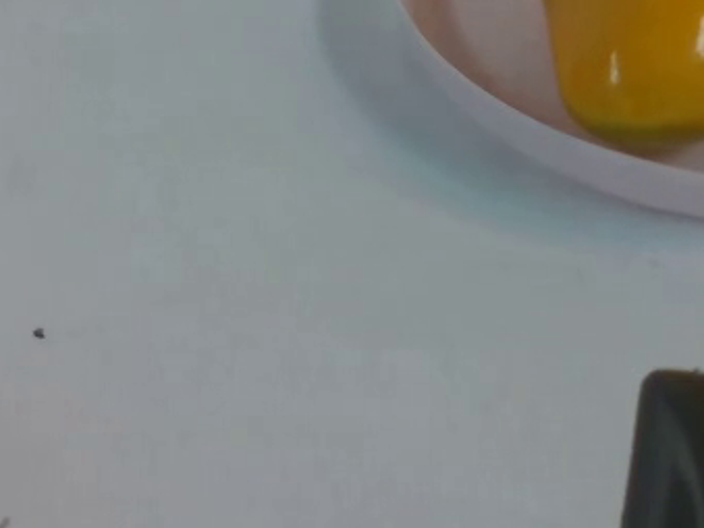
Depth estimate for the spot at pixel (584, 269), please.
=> 29.7 centimetres
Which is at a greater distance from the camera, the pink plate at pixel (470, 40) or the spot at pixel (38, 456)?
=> the pink plate at pixel (470, 40)
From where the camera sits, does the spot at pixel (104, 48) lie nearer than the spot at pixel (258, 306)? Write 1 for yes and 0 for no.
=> 0
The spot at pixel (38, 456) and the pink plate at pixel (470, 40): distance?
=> 17.7 centimetres
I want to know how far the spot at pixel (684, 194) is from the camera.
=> 29.8 centimetres
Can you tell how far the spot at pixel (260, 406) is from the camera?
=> 26.5 centimetres
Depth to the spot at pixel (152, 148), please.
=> 32.4 centimetres
